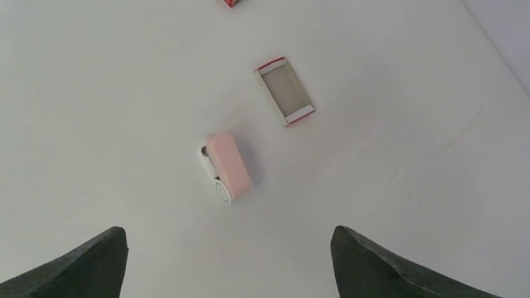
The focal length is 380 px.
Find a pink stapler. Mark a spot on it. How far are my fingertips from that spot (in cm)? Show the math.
Where the fingertips would meet: pixel (228, 234), depth ~ 14.9 cm
Pink stapler: pixel (220, 157), depth ~ 33.4 cm
Forward = object depth - fingertip depth = 33.4 - 14.9 = 18.5 cm
Right of the fingertips ~ -0.9 cm
Down from the fingertips ~ -4.6 cm
Total distance = sqrt(forward**2 + right**2 + down**2) = sqrt(18.5**2 + (-0.9)**2 + (-4.6)**2) = 19.1 cm
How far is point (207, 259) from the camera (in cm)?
35.4
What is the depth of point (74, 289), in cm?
9.9
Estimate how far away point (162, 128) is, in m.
0.359
